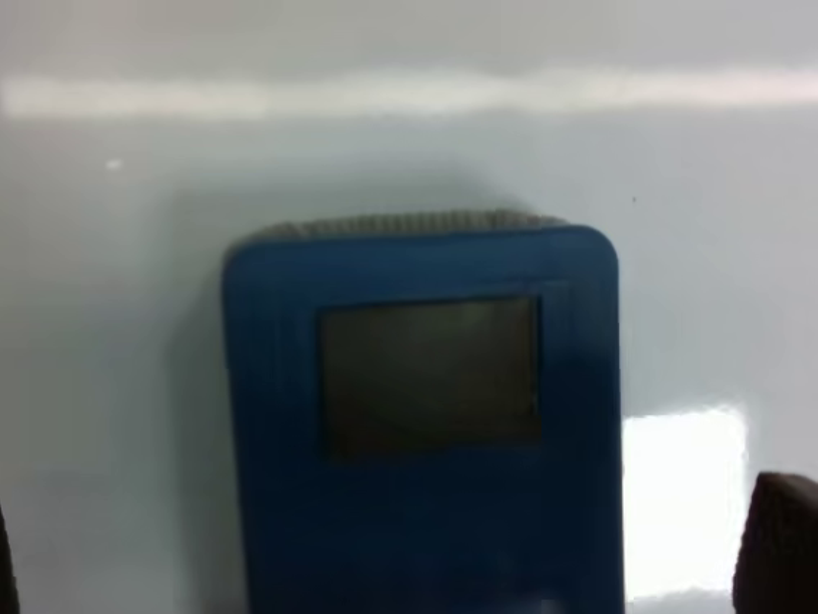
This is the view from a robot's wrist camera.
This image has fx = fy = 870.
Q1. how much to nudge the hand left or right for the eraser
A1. 0.6 cm right

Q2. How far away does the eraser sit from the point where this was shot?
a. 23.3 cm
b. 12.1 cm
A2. b

